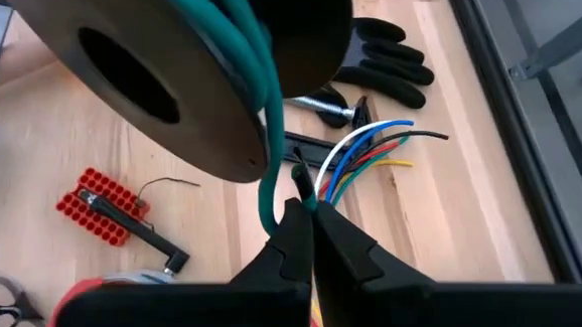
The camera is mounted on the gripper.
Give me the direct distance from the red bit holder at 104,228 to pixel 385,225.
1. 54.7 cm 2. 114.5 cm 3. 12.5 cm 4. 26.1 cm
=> 4. 26.1 cm
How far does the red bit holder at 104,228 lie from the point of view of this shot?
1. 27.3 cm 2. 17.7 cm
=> 1. 27.3 cm
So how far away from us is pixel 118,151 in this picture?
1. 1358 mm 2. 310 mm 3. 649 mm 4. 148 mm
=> 2. 310 mm
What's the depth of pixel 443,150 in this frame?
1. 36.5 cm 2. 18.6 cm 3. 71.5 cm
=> 1. 36.5 cm
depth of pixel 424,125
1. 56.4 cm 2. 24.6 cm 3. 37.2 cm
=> 3. 37.2 cm
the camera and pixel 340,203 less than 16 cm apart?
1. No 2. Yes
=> 1. No
